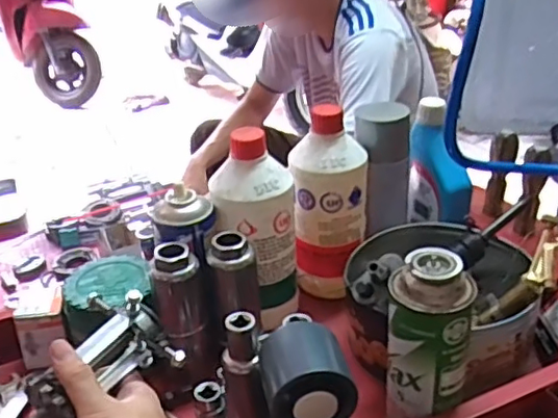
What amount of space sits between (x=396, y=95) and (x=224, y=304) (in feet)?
2.927

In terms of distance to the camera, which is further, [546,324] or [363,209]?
[363,209]

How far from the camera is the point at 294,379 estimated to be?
16.75 inches

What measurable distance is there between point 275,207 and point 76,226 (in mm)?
1493

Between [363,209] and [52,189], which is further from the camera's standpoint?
[52,189]

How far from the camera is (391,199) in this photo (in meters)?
0.767

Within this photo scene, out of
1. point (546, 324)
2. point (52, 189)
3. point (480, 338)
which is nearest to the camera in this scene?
point (480, 338)

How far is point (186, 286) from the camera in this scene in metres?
0.617

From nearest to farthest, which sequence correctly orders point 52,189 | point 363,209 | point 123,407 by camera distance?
point 123,407, point 363,209, point 52,189

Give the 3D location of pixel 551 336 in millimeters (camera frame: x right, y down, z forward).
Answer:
(277, 130, 653)

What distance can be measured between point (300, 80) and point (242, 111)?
174 mm

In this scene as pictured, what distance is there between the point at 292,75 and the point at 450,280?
1278 millimetres

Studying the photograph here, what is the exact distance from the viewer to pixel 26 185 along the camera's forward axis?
7.604 ft

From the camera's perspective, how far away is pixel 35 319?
25.33 inches

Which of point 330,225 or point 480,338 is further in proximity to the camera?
point 330,225

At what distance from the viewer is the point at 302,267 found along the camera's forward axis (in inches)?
30.13

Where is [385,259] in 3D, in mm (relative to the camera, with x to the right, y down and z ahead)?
(98, 46, 585)

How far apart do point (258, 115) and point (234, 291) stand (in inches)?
44.48

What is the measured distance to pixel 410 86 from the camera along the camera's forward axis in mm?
1439

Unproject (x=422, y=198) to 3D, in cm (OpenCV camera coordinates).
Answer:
(18.1, -1.4, 81.3)

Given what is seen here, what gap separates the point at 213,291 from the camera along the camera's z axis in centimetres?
62.9

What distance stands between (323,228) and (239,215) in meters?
0.115

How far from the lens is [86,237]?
1.904m
